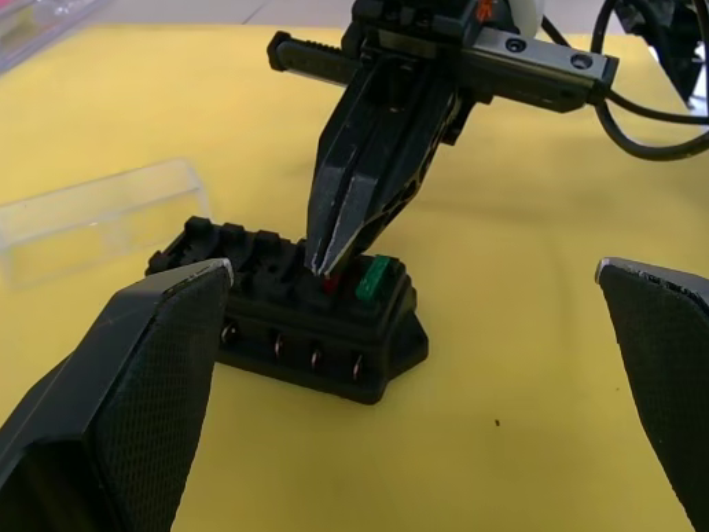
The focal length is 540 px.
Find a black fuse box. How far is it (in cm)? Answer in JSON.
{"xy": [340, 336], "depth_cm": 16.2}
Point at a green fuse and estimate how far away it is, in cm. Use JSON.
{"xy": [367, 289], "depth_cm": 16.7}
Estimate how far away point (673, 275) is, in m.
0.084
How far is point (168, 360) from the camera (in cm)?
7.4
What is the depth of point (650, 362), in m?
0.084
